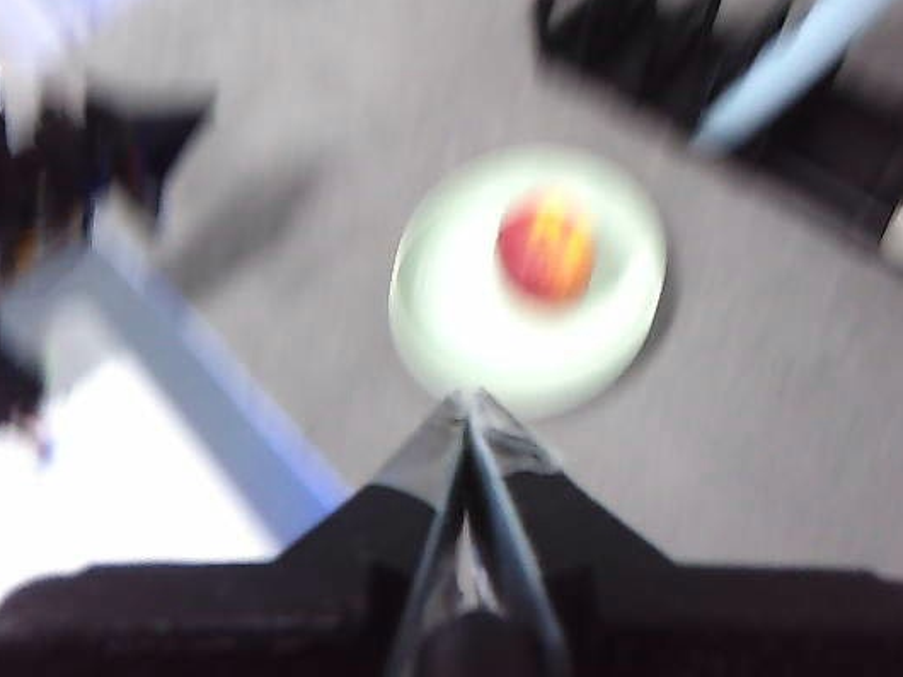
Operator: Planning a pinch grasp: is the apple narrower than the 100 mm finger gap? Format: JSON
Robot: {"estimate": true}
Operator: how far away is the apple from the camera in this shot
Report lengths in mm. Format: JSON
Robot: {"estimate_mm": 518}
